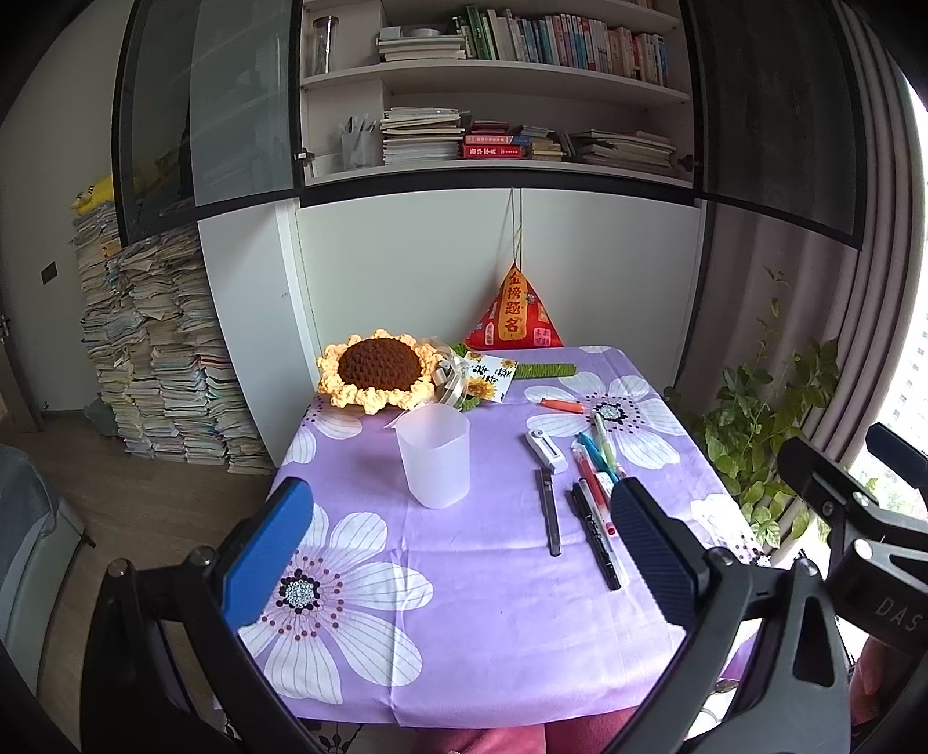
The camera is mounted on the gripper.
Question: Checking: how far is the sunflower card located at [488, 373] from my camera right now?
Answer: About 56.8 cm.

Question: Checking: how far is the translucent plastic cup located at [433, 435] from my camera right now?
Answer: About 36.7 cm.

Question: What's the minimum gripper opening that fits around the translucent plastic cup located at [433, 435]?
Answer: About 6.9 cm.

